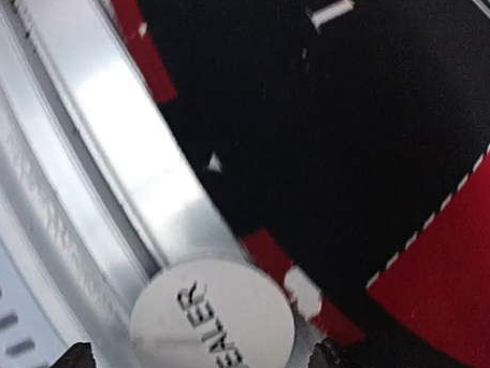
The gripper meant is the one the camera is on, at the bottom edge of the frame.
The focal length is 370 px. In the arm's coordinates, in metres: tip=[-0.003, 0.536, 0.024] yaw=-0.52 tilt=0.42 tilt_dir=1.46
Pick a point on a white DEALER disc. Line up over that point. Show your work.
White DEALER disc: at (212, 323)
Going straight down, the gripper lands at: (208, 347)
Offset right in the picture ~ 0.002 m
Offset up in the picture ~ 0.009 m
Picture right, in the arm's axes = (cos(yaw), sin(yaw)) = (cos(-0.52), sin(-0.52)) = (0.868, -0.497)
Picture up, in the arm's axes = (-sin(yaw), cos(yaw)) = (0.497, 0.868)
Move = offset right * picture right + offset up * picture up = 0.002 * (0.868, -0.497) + 0.009 * (0.497, 0.868) = (0.006, 0.007) m
Goal = tip + move = (-0.003, 0.536) + (0.006, 0.007) = (0.003, 0.543) m
Length of the move = sqrt(0.006**2 + 0.007**2) = 0.009 m
Lined up to begin with (within 0.02 m)? 0.009 < 0.02, so yes
